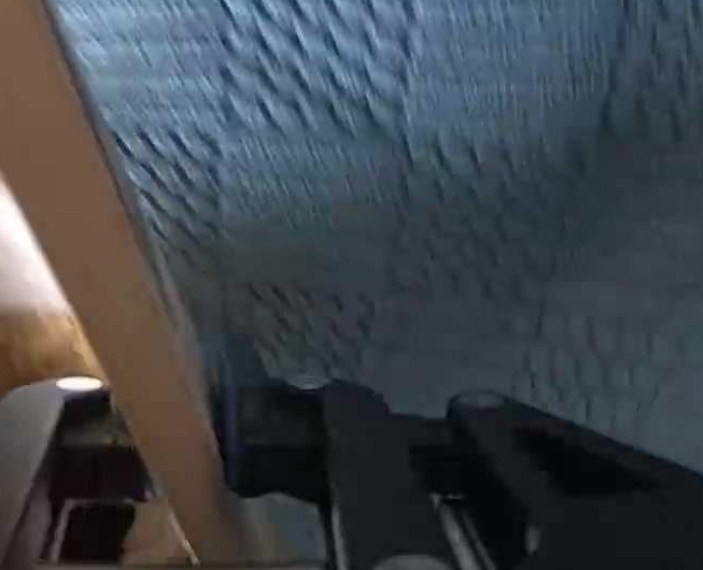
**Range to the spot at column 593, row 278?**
23.5 centimetres

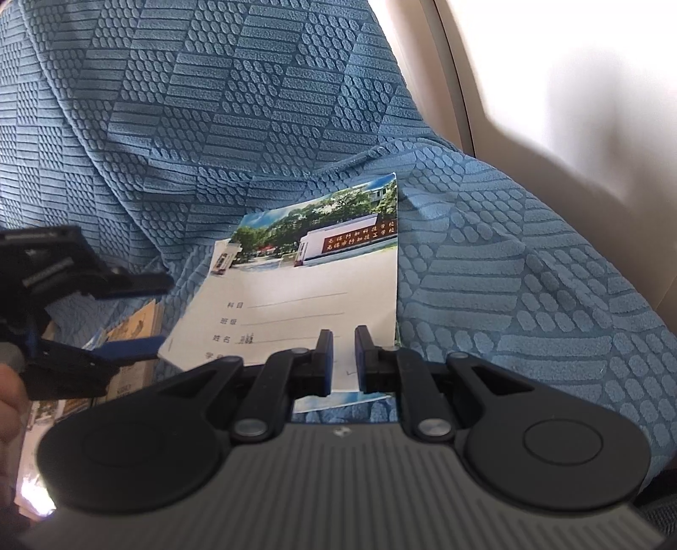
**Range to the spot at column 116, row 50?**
20.9 centimetres

